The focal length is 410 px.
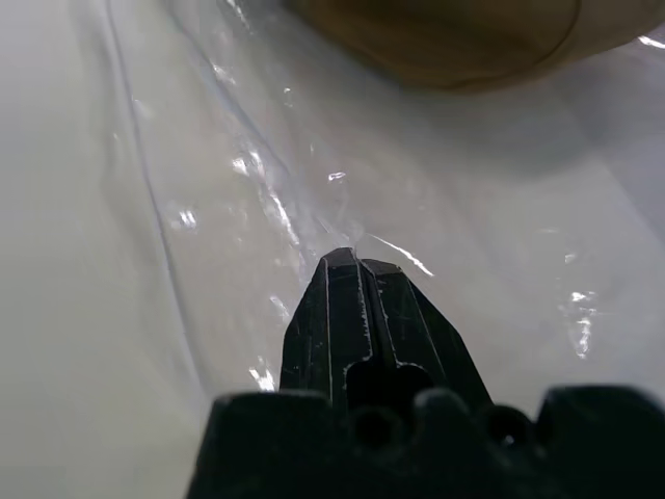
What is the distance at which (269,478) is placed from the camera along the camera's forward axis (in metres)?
0.05

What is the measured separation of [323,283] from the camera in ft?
0.26

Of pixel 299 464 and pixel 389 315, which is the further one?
pixel 389 315

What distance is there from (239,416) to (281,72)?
6.43 inches

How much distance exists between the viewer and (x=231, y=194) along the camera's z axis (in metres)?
0.16

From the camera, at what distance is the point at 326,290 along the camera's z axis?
76mm

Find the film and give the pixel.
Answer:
(259, 198)

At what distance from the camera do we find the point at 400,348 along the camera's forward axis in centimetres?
6.4

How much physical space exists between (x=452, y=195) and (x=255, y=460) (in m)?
0.14

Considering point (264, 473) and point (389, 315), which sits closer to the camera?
point (264, 473)

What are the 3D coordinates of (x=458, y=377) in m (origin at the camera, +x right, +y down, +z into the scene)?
(0.019, 0.019, 0.060)

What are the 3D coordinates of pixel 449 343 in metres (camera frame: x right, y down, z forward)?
(0.020, 0.016, 0.066)

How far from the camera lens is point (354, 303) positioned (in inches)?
2.83

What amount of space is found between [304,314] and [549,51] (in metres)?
0.15

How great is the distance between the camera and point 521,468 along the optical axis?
49mm

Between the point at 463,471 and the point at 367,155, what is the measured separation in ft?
0.44

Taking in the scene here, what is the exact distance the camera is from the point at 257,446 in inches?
2.04
